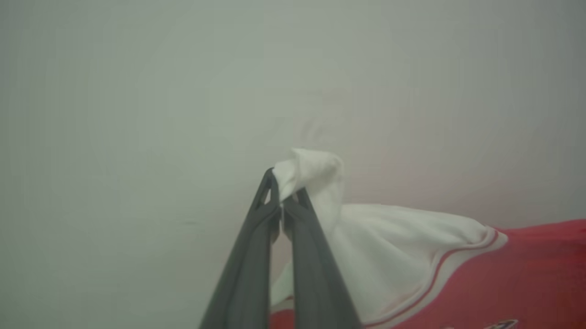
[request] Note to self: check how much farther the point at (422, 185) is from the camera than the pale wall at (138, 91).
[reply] roughly 5.0 centimeters
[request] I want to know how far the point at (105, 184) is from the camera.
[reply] roughly 20.8 centimeters
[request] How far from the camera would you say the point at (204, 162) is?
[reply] roughly 20.9 centimeters
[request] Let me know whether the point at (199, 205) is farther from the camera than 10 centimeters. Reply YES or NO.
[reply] YES
